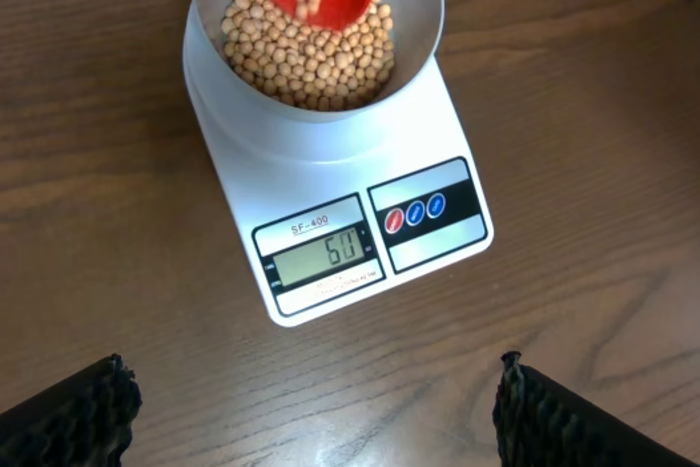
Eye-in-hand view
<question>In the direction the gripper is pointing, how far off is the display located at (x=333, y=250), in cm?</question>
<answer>15.6 centimeters</answer>
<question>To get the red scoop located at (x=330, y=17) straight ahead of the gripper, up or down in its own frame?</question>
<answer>Up</answer>
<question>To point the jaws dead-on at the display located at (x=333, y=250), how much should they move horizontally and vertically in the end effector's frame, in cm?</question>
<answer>Right: 0.8 centimeters; down: 4.9 centimeters</answer>
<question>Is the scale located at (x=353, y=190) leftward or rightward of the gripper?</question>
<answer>Right</answer>
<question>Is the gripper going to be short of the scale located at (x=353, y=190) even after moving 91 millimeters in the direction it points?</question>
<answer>Yes</answer>
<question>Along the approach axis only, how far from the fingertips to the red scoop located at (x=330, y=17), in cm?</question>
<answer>17.2 centimeters</answer>
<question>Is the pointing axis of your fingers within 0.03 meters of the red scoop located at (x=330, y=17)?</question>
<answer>No</answer>
